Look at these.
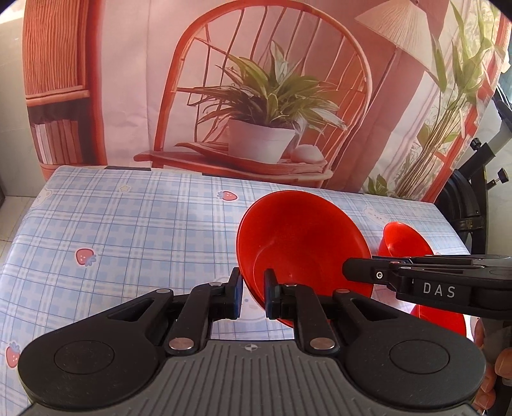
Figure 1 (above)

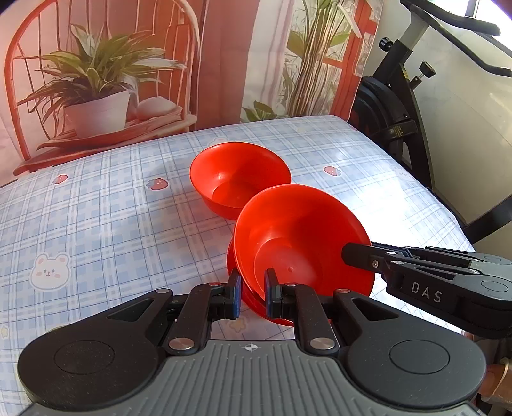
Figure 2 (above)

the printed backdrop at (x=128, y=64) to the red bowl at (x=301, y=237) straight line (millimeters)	429
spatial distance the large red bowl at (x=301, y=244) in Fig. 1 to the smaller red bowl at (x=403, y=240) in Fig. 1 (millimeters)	261
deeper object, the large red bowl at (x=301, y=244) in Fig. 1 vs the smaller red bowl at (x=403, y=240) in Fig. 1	smaller red bowl
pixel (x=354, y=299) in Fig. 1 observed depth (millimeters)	85
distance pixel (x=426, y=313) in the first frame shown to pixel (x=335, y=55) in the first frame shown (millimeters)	467
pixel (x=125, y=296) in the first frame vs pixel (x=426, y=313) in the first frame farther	pixel (x=426, y=313) in the first frame
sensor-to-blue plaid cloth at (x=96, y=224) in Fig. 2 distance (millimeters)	257
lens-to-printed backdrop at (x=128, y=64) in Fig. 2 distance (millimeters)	340
